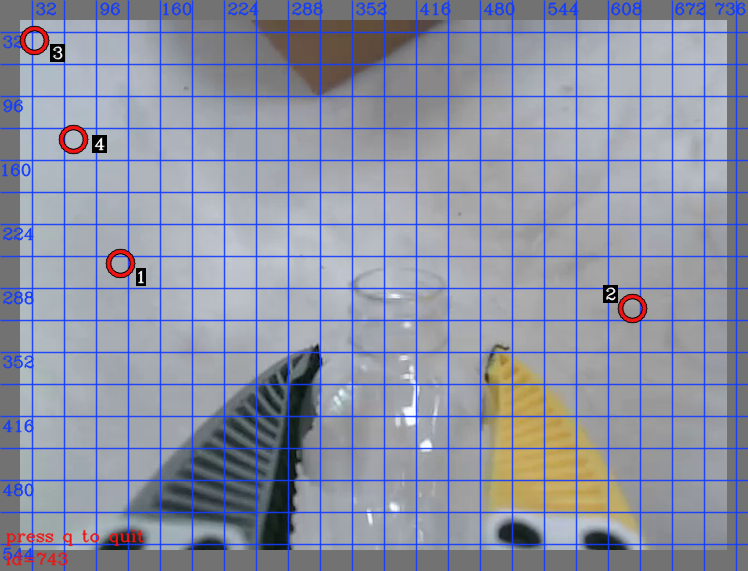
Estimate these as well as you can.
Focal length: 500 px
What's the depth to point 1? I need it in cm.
17.4
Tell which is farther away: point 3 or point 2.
point 3
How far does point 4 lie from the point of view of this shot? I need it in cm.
18.0
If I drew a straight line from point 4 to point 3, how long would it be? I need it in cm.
4.4
